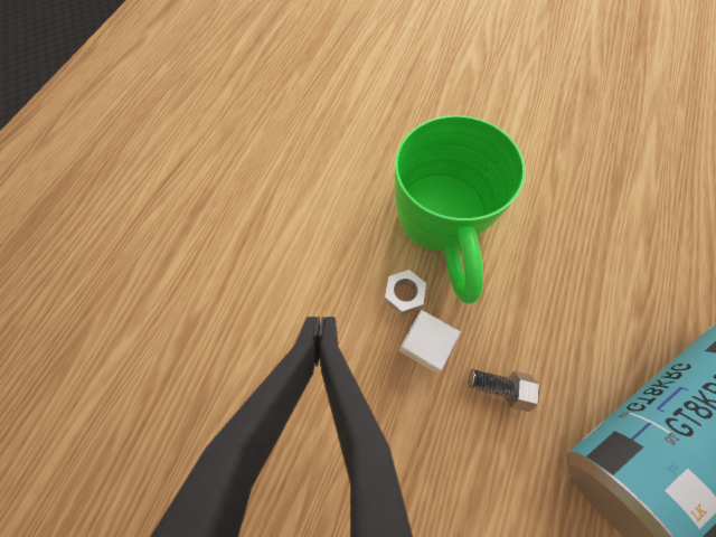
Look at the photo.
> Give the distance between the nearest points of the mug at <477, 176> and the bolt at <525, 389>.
Around 41 millimetres
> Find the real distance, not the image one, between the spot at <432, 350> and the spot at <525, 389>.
Around 57 millimetres
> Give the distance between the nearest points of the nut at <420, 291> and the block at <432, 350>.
Around 5 millimetres
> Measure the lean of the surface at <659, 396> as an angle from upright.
Around 17 deg
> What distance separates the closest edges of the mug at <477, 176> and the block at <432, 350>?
Around 16 millimetres
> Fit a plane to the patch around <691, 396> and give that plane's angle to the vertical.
Around 38 deg
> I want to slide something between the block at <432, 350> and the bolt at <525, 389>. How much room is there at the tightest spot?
Around 18 millimetres
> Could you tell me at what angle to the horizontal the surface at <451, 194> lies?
Around 0 deg
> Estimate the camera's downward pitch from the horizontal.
Around 70 deg
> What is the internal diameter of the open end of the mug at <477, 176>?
Around 72 millimetres
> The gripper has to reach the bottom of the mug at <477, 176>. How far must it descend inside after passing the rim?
Around 53 millimetres
